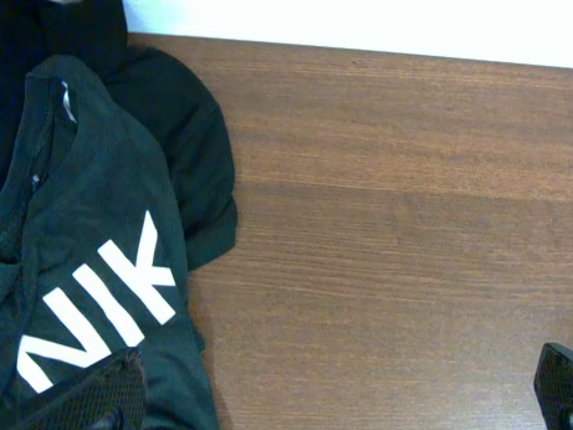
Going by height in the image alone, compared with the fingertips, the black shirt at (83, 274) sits higher.
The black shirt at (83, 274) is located 0.330 metres from the end effector's fingertips.
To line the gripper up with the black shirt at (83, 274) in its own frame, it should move 0.221 metres left and 0.116 metres down.
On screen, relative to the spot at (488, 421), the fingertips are higher.
